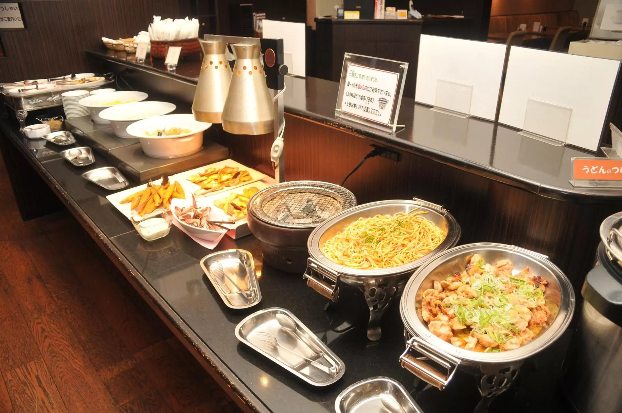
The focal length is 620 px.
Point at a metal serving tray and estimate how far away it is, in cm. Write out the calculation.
Location: (290, 346)
Endpoints: (245, 318), (341, 375)
Apparent size = √((341 - 245)² + (375 - 318)²) = 112 px
Actual size ≈ 25.8 cm
Distance = focal length · actual size / apparent size = 620 · 25.8 / 112 = 142.8 cm
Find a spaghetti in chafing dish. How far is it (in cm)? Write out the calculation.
Location: (384, 241)
Endpoints: (321, 252), (446, 231)
Apparent size = √((446 - 321)² + (252 - 231)²) = 127 px
Actual size ≈ 31.1 cm
Distance = focal length · actual size / apparent size = 620 · 31.1 / 127 = 151.8 cm
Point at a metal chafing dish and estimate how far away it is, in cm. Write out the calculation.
Location: (374, 278)
Endpoints: (314, 289), (451, 214)
Apparent size = √((451 - 314)² + (289 - 214)²) = 156 px
Actual size ≈ 35.5 cm
Distance = focal length · actual size / apparent size = 620 · 35.5 / 156 = 141.1 cm
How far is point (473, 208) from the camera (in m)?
1.63
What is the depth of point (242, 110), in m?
1.67
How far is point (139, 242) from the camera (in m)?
1.89
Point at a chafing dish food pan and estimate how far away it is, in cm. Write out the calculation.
Location: (471, 359)
Endpoints: (399, 358), (567, 278)
Apparent size = √((567 - 399)² + (358 - 278)²) = 186 px
Actual size ≈ 36.2 cm
Distance = focal length · actual size / apparent size = 620 · 36.2 / 186 = 120.7 cm
